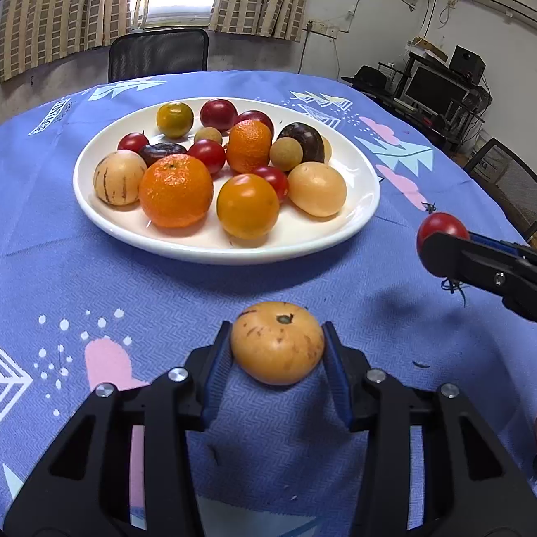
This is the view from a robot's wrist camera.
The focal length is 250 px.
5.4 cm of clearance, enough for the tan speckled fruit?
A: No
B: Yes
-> B: Yes
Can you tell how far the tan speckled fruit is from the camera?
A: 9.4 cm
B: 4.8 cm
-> A: 9.4 cm
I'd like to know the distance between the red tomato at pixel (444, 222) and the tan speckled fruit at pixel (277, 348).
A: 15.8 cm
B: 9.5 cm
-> B: 9.5 cm
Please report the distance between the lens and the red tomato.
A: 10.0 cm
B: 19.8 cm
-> A: 10.0 cm
